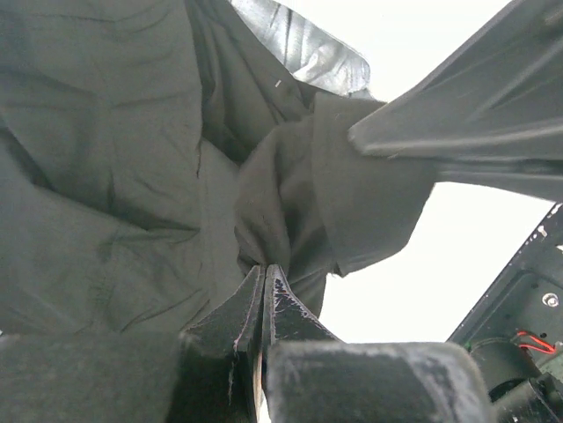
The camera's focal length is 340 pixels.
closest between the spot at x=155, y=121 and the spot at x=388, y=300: The spot at x=155, y=121.
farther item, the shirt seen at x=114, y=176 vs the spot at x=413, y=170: The shirt seen at x=114, y=176.
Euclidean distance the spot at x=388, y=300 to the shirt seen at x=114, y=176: 290mm.
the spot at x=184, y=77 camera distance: 265mm.
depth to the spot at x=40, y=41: 253mm.
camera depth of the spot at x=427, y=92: 118mm.
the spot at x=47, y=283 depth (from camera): 290mm.
